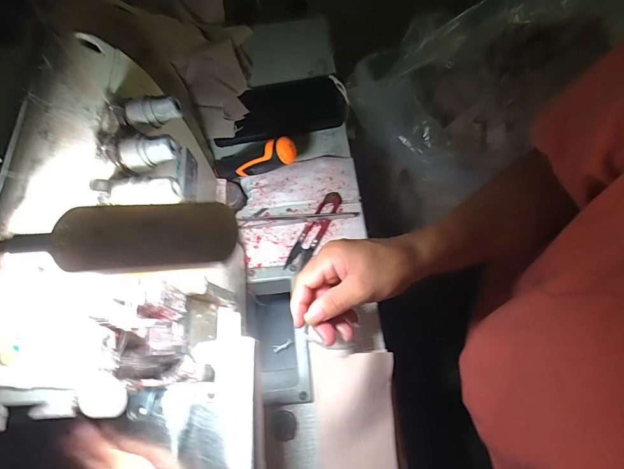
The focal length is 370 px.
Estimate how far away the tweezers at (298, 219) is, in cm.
41.3
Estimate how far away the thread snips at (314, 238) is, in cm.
41.1
